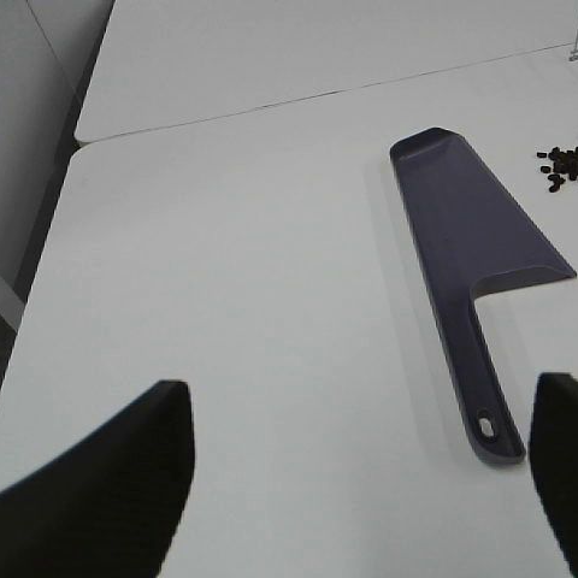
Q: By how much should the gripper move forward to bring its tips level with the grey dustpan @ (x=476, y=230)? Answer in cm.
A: Close to 35.9 cm.
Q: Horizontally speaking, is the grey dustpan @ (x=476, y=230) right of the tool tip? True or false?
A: true
